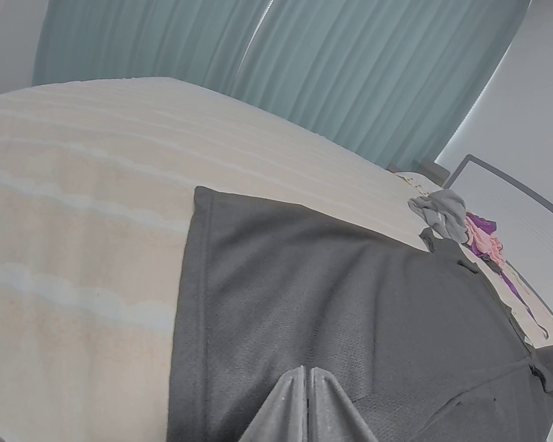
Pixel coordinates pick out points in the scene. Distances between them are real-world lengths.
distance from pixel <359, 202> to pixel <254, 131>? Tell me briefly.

Pixel <359, 202> and pixel <254, 131> sit about 12.6 inches from each other.

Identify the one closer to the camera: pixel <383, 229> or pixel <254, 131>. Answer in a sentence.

Weighing pixel <383, 229> against pixel <254, 131> for camera distance, the nearer is pixel <383, 229>.

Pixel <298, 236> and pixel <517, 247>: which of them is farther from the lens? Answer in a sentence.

In terms of distance to the camera, between pixel <298, 236> and pixel <517, 247> the larger belongs to pixel <517, 247>.

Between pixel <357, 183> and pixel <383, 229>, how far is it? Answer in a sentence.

Pixel <357, 183> lies at a distance from pixel <383, 229> of about 9.8 inches.

